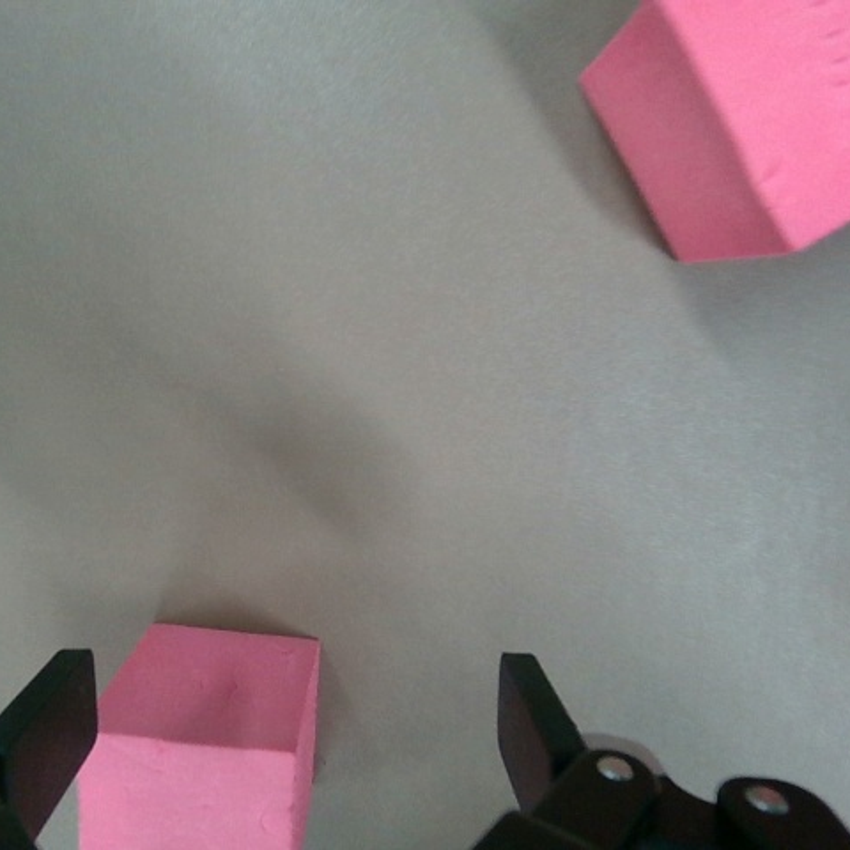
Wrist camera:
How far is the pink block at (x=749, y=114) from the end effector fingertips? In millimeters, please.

around 159 millimeters

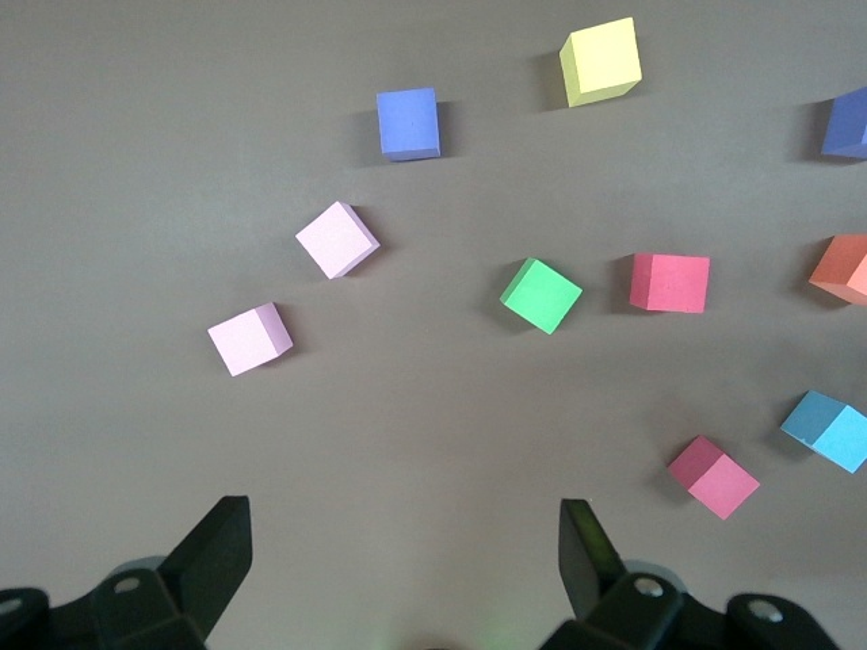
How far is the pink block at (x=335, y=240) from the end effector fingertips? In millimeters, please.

around 442 millimeters

